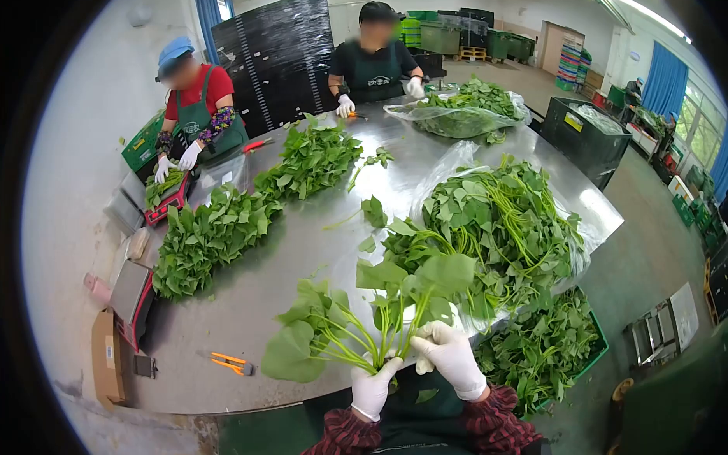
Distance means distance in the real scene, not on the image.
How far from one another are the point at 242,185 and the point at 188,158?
373mm

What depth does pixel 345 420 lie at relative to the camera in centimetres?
27.7

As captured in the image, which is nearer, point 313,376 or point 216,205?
point 313,376

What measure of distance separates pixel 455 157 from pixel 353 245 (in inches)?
18.50

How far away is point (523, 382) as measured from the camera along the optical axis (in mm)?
491

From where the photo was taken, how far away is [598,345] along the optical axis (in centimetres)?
50.1

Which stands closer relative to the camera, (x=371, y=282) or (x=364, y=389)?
(x=364, y=389)

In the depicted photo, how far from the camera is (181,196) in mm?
917

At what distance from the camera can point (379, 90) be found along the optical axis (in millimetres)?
1245

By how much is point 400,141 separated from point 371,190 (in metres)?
2.966

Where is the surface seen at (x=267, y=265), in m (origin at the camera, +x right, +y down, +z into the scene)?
(-0.315, 0.119, 0.722)

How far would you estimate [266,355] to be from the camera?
0.276m

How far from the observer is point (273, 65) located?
6.432ft

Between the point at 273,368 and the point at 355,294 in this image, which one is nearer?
the point at 273,368

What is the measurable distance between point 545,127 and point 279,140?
146.7cm

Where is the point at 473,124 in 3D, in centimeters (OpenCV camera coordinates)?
(43.9, -43.4, 85.0)

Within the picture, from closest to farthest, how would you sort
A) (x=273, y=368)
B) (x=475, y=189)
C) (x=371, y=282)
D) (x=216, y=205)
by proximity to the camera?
(x=273, y=368) < (x=371, y=282) < (x=475, y=189) < (x=216, y=205)

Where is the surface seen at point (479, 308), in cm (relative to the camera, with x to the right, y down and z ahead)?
(26.8, 18.8, 48.6)

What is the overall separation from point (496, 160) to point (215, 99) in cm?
142.6

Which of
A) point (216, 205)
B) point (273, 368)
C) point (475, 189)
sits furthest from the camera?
point (216, 205)

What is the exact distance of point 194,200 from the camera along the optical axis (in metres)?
1.010

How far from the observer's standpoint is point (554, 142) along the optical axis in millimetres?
930

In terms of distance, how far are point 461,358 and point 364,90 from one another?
1.371 m
